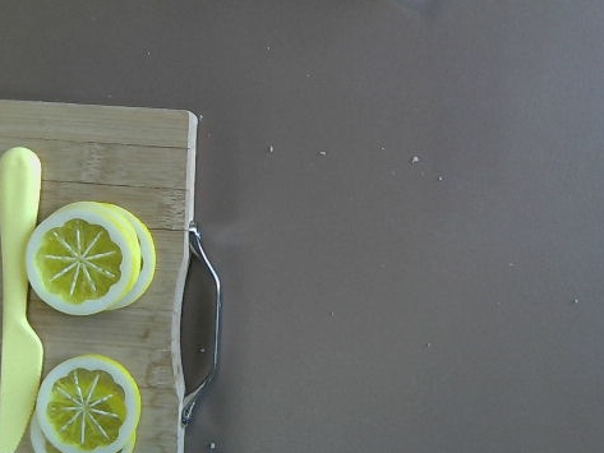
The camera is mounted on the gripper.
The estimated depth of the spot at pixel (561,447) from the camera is 33.9 centimetres.
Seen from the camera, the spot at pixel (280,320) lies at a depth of 33.9 centimetres.
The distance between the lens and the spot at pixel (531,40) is 33.0 centimetres.
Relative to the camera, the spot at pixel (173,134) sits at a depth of 31.9 centimetres.
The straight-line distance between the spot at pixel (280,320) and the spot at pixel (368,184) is 9.3 centimetres.
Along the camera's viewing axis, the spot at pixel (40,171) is 31.8 centimetres out.
